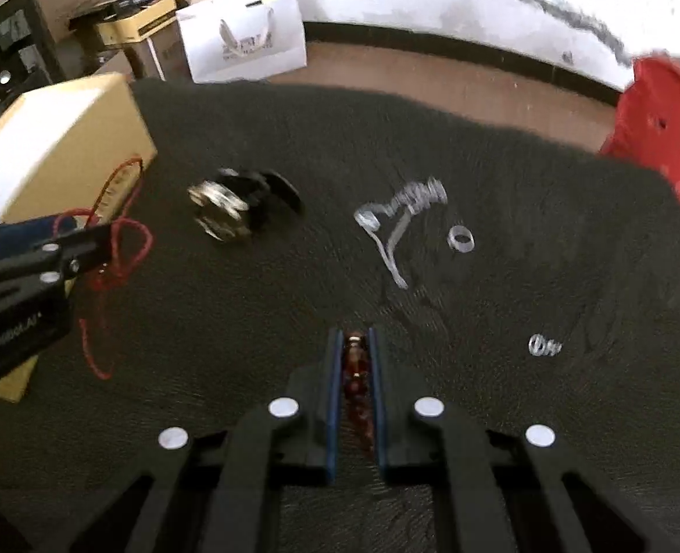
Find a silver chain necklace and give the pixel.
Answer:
(400, 221)

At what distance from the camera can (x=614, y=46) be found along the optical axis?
0.89 meters

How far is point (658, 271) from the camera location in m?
0.24

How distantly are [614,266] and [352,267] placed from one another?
0.23 meters

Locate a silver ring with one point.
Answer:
(461, 238)

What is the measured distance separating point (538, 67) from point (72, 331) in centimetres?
164.5

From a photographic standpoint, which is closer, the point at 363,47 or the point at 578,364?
the point at 578,364

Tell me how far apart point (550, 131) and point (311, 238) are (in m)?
1.16

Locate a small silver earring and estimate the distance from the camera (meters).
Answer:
(542, 345), 0.223 meters

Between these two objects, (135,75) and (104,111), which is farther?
(135,75)

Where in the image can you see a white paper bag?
(244, 37)

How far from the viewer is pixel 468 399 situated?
211mm

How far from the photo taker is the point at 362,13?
119.5 centimetres

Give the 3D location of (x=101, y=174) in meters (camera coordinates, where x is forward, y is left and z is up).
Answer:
(0.273, 0.227, 0.091)

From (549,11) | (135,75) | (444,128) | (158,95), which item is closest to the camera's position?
(444,128)

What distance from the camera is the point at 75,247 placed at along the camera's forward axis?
11.6cm

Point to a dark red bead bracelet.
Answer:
(356,382)

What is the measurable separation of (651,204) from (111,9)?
1525 millimetres

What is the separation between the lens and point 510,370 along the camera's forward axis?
0.22 m

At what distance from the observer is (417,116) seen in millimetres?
354

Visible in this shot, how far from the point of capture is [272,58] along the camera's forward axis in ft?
3.75

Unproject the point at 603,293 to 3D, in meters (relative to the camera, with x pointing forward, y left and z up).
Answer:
(0.238, -0.218, -0.019)
